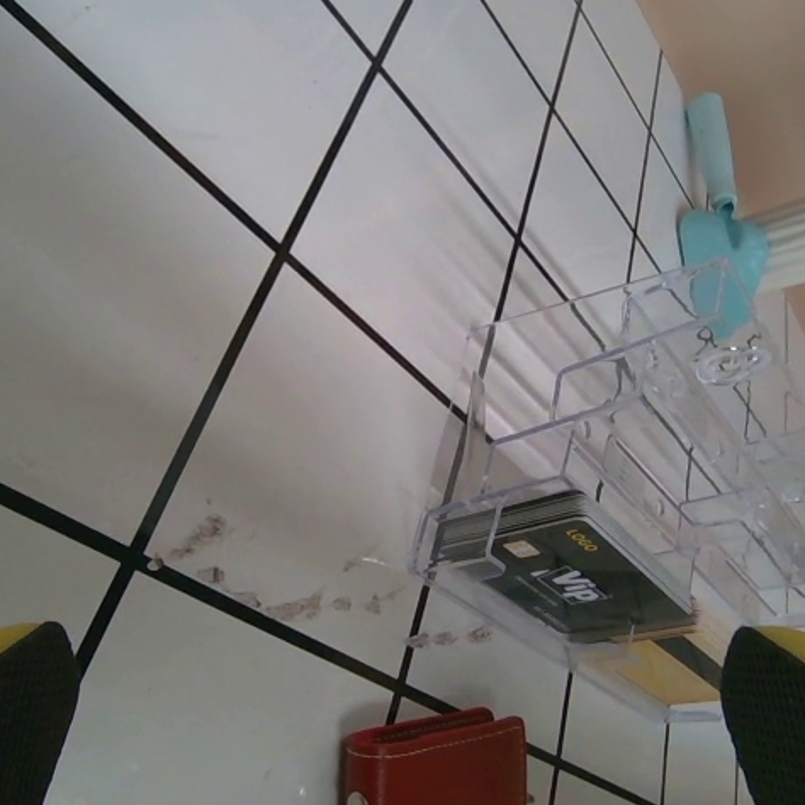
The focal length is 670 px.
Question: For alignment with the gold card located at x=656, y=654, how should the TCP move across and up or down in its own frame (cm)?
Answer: right 10.6 centimeters / down 13.7 centimeters

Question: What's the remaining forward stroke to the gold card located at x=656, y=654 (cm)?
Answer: 13.1 centimeters

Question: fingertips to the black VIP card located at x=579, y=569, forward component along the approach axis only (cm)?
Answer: 11.2 centimeters

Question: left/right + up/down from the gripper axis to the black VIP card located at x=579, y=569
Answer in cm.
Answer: right 6.3 centimeters / down 7.7 centimeters

